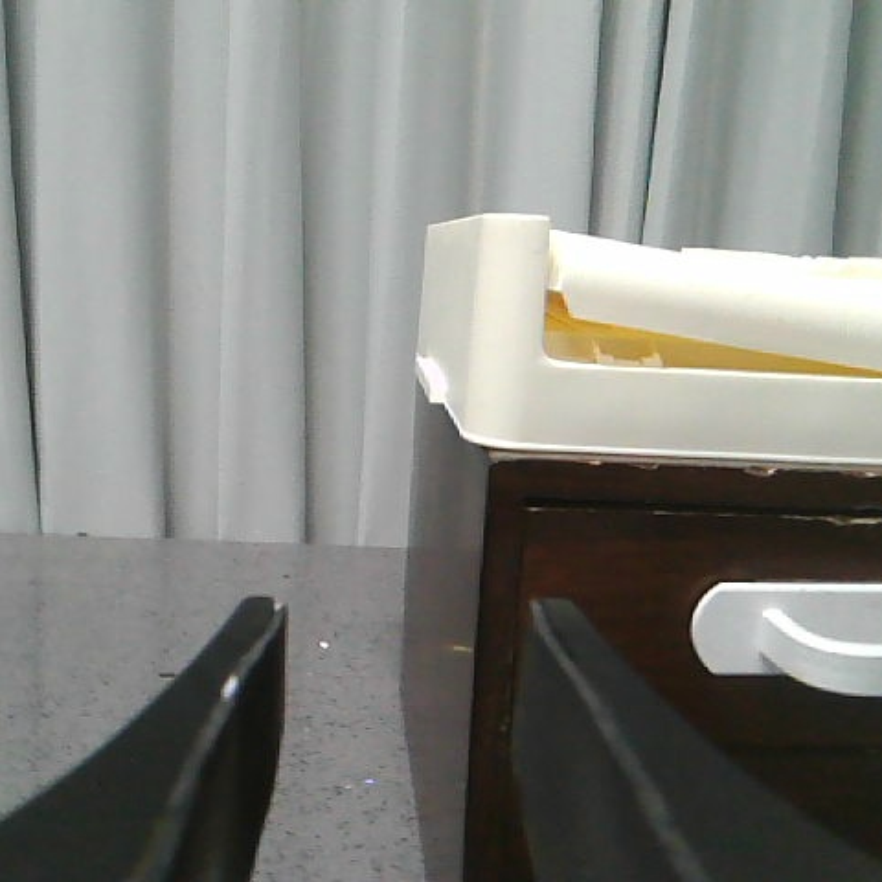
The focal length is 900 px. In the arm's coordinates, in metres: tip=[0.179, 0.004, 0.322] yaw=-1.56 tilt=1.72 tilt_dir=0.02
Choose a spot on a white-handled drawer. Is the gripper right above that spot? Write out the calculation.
White-handled drawer: at (739, 623)
Where the gripper would land: below the image
Error right in the image: about 0.112 m
Error up in the image: about 0.158 m
Image right, in the arm's axes = (cos(yaw), sin(yaw)) = (cos(-1.56), sin(-1.56)) = (0.011, -1.000)
Image up, in the arm's axes = (-sin(yaw), cos(yaw)) = (1.000, 0.011)
Move = error right * image right + error up * image up = 0.112 * (0.011, -1.000) + 0.158 * (1.000, 0.011) = (0.159, -0.110) m
Goal = tip + move = (0.179, 0.004) + (0.159, -0.110) = (0.338, -0.106) m
Length of the move = sqrt(0.159^2 + (-0.110)^2) = 0.193 m
Lined up (within 0.02 m)? 0.193 >= 0.02, so no
